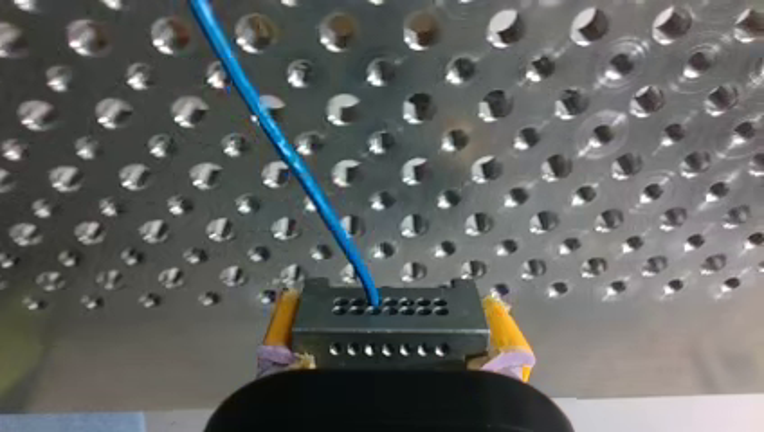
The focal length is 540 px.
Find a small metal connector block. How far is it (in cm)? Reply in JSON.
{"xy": [426, 328], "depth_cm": 11.1}
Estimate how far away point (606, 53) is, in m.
0.136
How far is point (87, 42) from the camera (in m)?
0.132
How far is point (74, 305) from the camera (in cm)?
18.8
